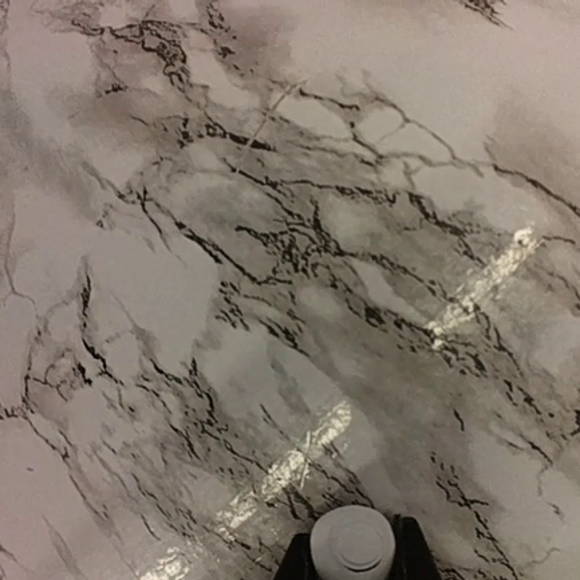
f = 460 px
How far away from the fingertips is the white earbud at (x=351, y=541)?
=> approximately 1.9 centimetres
